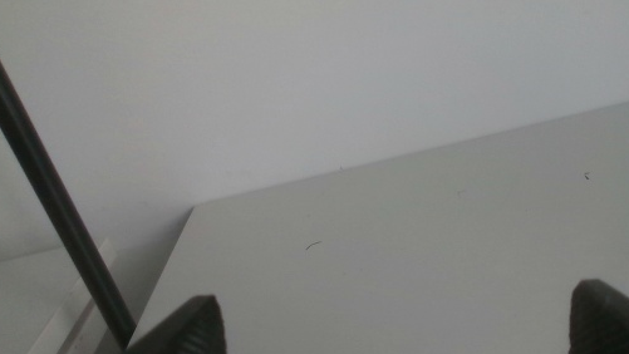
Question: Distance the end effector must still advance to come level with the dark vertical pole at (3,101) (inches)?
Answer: 10.8 inches

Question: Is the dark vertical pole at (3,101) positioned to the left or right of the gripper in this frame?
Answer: Left

